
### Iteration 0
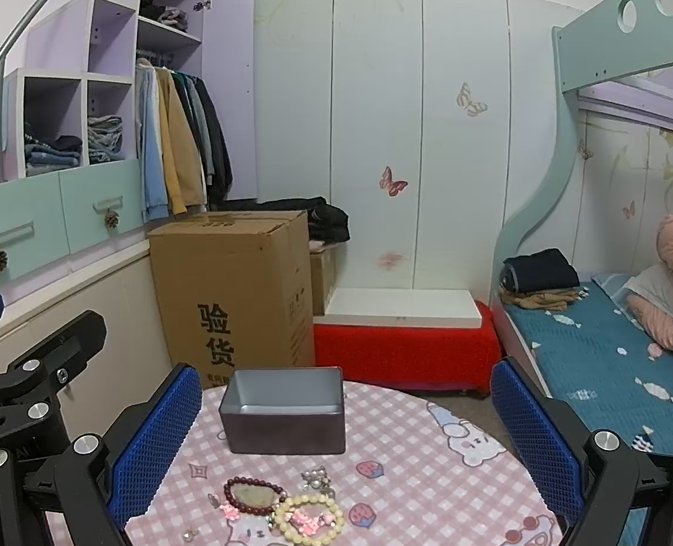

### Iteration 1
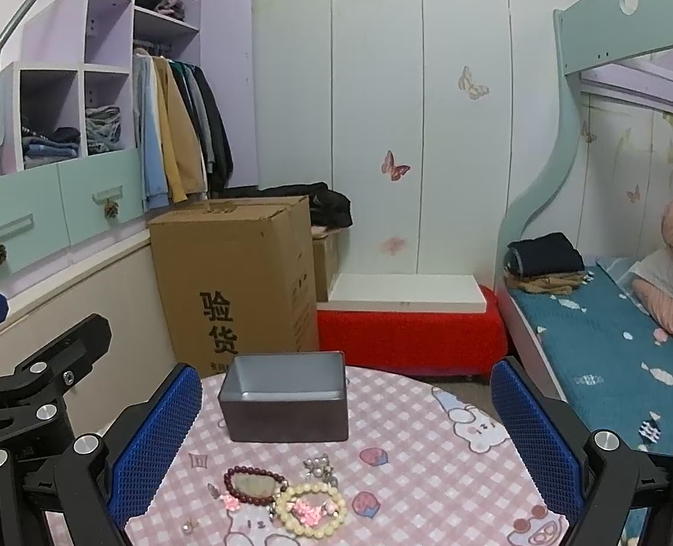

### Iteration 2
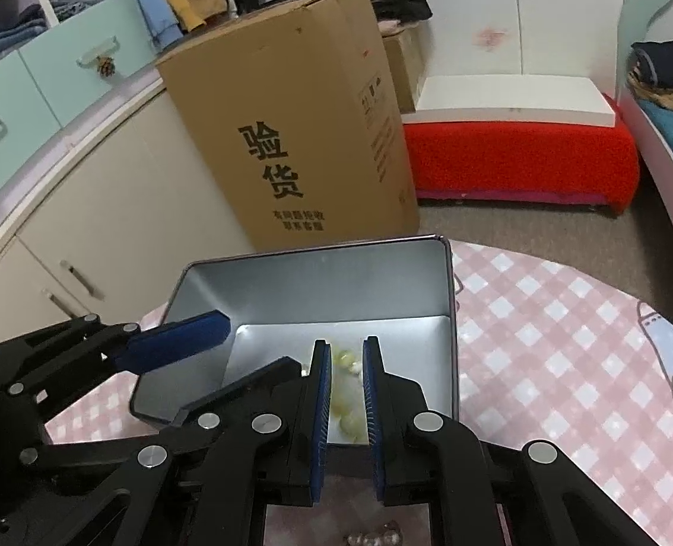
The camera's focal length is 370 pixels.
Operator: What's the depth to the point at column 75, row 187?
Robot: 606 millimeters
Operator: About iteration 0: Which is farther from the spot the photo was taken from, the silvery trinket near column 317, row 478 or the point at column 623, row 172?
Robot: The point at column 623, row 172
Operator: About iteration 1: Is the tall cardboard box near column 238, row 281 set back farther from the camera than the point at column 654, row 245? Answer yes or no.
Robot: No
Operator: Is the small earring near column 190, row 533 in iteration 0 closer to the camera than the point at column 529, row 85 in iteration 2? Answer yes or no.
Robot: Yes
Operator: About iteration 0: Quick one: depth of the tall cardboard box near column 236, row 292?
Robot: 1054 millimeters
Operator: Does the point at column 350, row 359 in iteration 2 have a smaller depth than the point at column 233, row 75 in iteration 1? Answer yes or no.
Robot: Yes
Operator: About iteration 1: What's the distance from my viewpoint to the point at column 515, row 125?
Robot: 1401 millimeters
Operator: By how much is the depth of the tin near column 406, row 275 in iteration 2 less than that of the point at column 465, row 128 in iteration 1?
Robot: 1272 millimeters
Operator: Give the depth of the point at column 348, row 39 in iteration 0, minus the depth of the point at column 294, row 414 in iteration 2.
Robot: 1329 millimeters
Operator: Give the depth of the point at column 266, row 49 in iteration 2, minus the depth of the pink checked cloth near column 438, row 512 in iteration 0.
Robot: 287 millimeters
